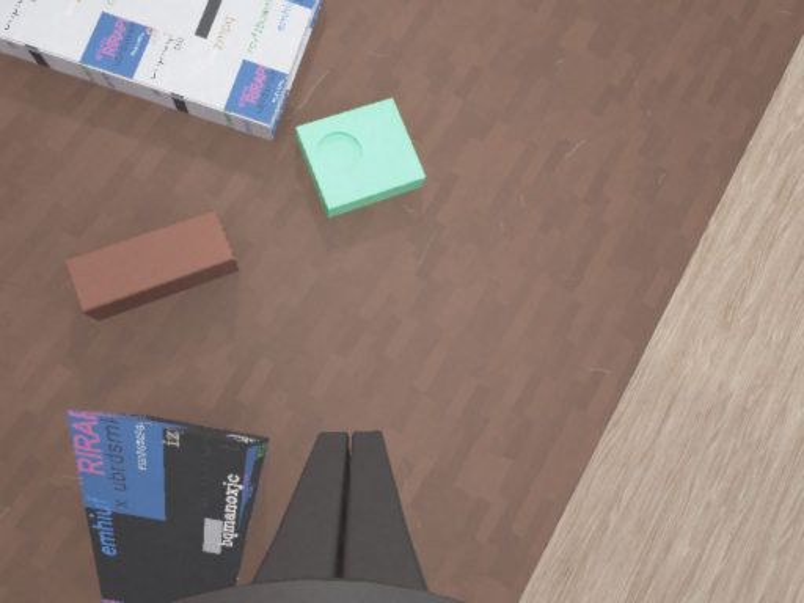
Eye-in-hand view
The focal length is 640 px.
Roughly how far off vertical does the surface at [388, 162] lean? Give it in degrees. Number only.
90
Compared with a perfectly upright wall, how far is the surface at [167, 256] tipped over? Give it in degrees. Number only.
90
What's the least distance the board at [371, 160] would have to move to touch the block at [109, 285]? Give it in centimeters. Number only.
6.1
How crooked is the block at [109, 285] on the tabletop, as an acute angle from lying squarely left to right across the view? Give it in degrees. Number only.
23
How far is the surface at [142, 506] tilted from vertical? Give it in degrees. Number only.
37
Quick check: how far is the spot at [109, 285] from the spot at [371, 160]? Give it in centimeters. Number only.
16.6
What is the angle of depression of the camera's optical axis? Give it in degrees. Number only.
76
